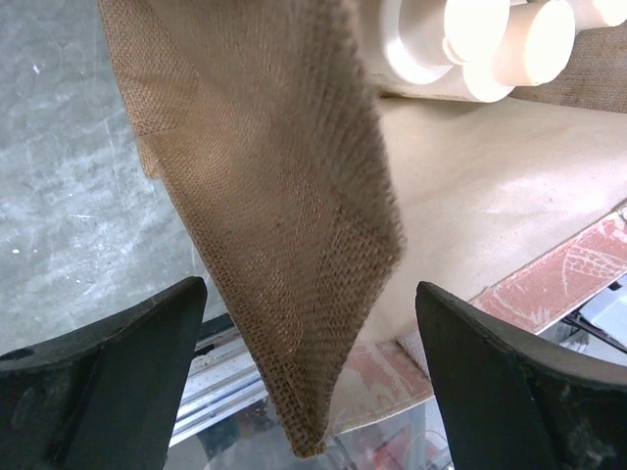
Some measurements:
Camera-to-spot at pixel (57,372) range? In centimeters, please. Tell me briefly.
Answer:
About 7 cm.
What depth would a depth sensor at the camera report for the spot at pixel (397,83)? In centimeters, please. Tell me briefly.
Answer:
24 cm, roughly.
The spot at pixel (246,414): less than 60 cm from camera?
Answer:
Yes
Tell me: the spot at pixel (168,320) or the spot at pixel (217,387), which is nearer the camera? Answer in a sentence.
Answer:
The spot at pixel (168,320) sits closer.
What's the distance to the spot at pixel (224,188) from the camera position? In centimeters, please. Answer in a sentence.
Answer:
It's about 19 cm away.
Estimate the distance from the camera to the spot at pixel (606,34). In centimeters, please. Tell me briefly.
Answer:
Depth: 27 cm.
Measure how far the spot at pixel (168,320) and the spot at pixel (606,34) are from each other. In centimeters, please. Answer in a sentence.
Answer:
It comes to 34 cm.
